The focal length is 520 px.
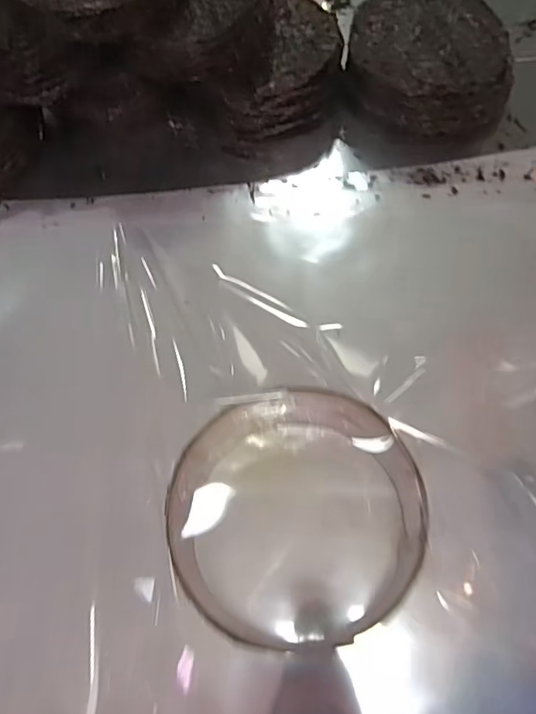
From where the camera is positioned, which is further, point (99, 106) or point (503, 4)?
point (503, 4)

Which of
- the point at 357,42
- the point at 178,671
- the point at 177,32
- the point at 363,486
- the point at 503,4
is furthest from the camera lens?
the point at 503,4

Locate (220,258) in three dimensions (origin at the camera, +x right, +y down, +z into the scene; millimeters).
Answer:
(-53, -110, 599)

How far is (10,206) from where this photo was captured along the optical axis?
2.224 feet

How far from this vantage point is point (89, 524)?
51.3 centimetres

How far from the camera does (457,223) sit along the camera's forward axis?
25.05 inches

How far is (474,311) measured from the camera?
2.066ft

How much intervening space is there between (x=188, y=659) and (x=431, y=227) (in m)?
0.534

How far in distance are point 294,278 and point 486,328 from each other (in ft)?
0.787

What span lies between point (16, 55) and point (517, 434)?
0.709 m

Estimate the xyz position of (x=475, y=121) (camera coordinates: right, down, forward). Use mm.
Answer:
(264, -298, 666)

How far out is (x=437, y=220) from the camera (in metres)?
0.639

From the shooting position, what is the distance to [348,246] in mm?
642

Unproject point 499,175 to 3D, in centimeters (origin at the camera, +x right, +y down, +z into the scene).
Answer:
(28.9, -22.6, 65.0)

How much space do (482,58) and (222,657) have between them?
725mm

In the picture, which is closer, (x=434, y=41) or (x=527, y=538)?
(x=527, y=538)

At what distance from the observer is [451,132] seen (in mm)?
673

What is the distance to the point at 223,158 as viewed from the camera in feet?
2.439

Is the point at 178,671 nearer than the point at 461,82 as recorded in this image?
Yes

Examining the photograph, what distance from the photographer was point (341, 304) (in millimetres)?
643

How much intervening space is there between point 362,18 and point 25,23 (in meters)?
0.401

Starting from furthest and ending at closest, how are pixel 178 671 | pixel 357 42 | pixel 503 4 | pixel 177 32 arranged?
pixel 503 4 > pixel 357 42 > pixel 177 32 > pixel 178 671

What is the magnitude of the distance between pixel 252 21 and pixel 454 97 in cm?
25.8
